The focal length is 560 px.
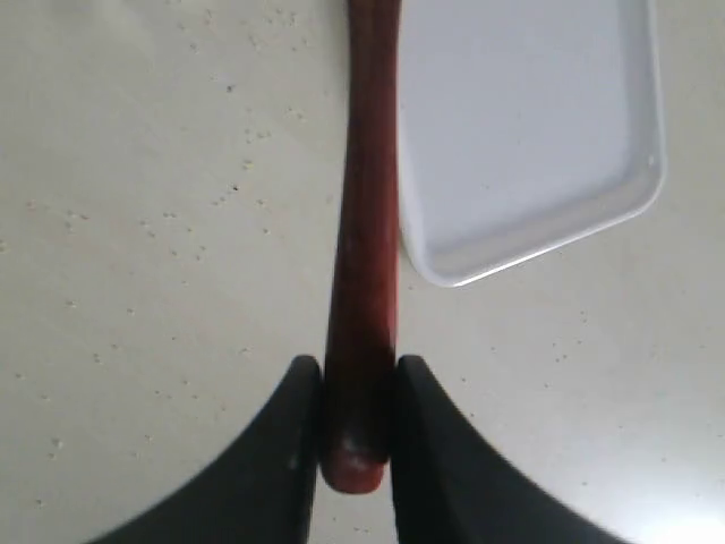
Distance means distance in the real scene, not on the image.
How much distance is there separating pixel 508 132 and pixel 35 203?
0.252 m

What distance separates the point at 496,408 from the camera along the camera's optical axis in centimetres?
37.1

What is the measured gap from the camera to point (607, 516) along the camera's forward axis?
43.2 centimetres

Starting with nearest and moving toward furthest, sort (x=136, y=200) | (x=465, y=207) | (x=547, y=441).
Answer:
1. (x=136, y=200)
2. (x=465, y=207)
3. (x=547, y=441)

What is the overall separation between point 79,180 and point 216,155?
62 millimetres

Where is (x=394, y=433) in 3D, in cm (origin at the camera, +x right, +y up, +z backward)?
(0.7, -3.4, -10.4)

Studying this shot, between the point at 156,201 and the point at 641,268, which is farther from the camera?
the point at 641,268

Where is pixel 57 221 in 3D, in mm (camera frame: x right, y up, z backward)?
(-137, 12, -254)

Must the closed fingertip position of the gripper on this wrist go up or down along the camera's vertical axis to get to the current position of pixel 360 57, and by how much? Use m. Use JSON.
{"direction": "up", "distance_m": 0.074}

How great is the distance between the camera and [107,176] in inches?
10.18

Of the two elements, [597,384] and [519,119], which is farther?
[597,384]

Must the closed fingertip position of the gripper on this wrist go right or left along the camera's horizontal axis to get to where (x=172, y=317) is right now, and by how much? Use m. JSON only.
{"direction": "left", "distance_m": 0.093}

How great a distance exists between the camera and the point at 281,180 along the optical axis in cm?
29.0

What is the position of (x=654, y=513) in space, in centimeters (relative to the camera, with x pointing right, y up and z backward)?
(23.7, -21.3, -45.3)

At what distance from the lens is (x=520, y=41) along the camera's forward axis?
327mm

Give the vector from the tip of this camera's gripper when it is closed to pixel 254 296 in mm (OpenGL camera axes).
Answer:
(-55, 7, -175)

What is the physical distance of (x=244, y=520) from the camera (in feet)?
0.207

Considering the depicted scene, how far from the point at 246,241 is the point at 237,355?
0.201ft

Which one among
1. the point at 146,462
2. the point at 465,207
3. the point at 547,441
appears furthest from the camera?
the point at 547,441

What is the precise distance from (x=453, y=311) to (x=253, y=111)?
16.7cm

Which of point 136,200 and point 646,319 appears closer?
point 136,200

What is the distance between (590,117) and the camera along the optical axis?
0.355 m

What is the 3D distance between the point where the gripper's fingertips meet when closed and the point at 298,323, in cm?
19.0

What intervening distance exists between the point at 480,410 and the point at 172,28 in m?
0.285

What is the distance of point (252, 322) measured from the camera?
0.976 feet

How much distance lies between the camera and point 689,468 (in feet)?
1.506

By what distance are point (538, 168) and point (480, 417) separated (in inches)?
6.48
